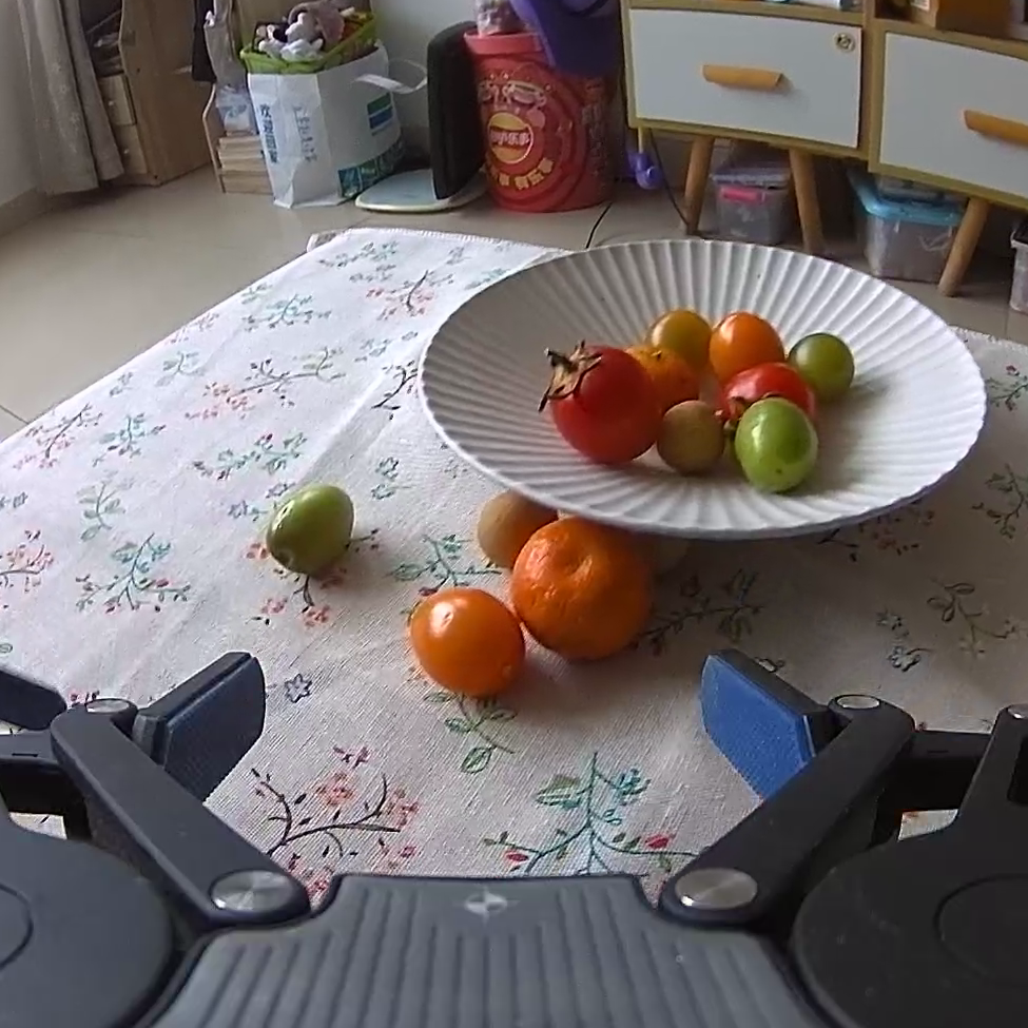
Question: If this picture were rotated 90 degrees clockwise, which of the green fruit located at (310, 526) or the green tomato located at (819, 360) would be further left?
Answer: The green fruit

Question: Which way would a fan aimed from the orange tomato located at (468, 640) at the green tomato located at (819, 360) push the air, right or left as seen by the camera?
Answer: Right

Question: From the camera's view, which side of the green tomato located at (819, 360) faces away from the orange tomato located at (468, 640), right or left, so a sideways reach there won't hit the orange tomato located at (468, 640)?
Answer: Right

